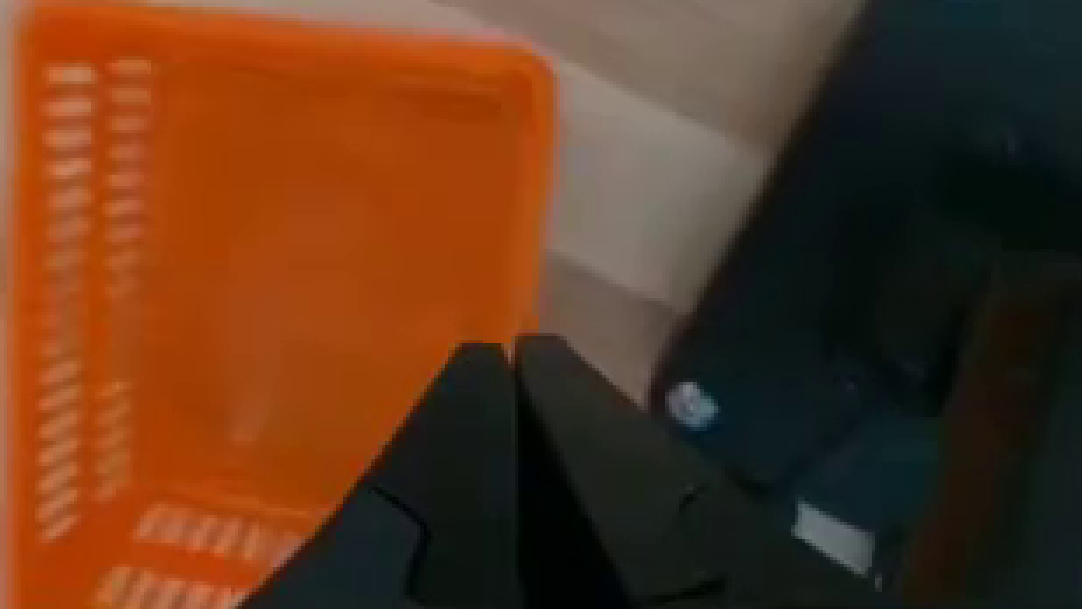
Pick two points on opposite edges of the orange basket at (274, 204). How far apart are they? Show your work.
Physical span ≈ 12.0 cm
Edge pixels: (5, 303), (522, 329)
Span in pixels = √((522 − 5)² + (329 − 303)²) = 518 px
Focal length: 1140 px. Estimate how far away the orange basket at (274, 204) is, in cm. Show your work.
Distance = focal length × physical span ÷ span in pixels = 1140 × 12.0 ÷ 518 = 26.4 cm
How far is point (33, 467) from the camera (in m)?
0.26
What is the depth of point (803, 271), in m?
0.24
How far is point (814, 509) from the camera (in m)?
0.26
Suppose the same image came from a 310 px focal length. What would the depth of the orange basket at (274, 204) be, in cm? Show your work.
Distance = focal length × physical span ÷ span in pixels = 310 × 12.0 ÷ 518 = 7.2 cm
